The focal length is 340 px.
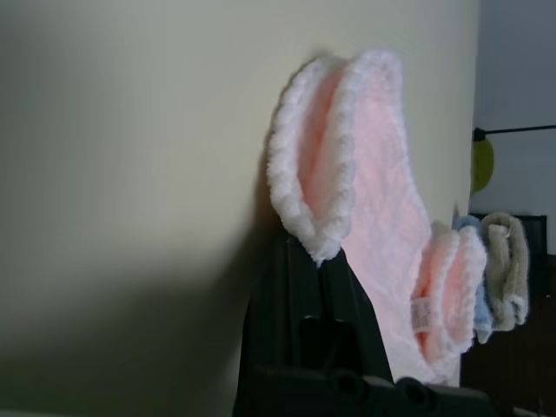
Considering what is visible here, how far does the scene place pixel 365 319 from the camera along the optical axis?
0.086 m

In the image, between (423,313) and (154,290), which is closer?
(154,290)

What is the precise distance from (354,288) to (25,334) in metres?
0.079

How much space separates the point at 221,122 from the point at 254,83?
0.025 metres

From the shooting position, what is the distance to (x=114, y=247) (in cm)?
8.8

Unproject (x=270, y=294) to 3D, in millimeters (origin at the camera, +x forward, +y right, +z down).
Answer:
(86, -2, 21)

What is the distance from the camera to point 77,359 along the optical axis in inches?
3.22

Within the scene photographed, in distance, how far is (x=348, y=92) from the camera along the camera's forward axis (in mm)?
132

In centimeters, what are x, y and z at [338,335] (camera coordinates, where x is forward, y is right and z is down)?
(8.4, 1.5, 3.1)

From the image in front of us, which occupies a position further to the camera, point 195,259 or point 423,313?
point 423,313

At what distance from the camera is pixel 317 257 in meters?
0.101

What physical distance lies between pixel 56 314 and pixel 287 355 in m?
0.054

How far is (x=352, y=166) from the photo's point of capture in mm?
121

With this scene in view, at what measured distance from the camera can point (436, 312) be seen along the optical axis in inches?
9.54

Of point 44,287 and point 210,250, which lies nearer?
point 44,287

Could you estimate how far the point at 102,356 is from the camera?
86 mm

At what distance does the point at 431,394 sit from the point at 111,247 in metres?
0.078

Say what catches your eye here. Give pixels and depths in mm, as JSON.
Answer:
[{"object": "corded hem", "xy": [313, 239], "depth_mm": 103}]
